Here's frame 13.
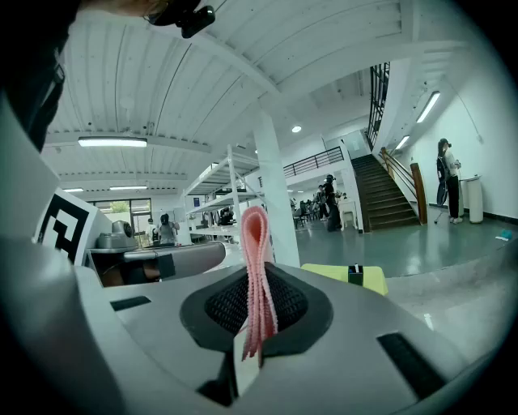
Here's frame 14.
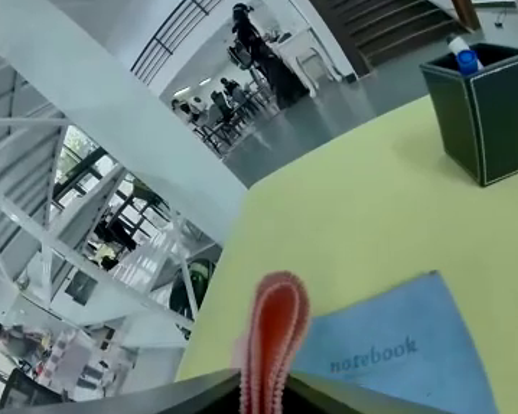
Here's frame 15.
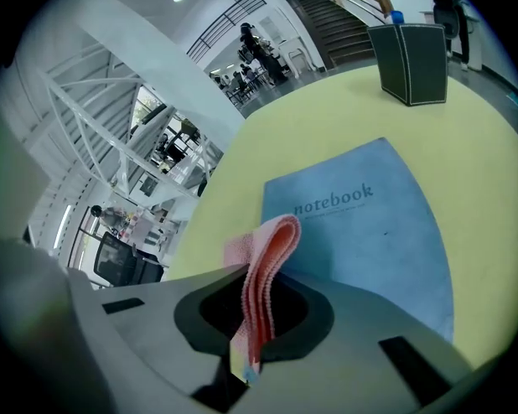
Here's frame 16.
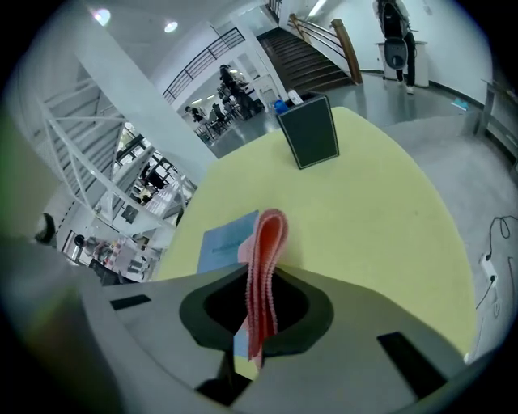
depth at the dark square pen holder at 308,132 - 0.17 metres
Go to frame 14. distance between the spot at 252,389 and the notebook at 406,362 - 0.12 metres
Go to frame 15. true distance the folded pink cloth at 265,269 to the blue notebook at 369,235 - 0.08 metres
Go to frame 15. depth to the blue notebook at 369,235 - 0.07 metres
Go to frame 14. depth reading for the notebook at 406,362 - 0.11 metres
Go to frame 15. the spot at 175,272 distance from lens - 0.21 metres
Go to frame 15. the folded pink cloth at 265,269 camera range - 0.09 metres
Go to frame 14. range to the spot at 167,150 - 0.90 metres
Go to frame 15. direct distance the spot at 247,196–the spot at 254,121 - 0.30 metres
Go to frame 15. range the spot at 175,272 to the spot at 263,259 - 0.23 metres
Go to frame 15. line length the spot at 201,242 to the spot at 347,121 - 0.30 metres
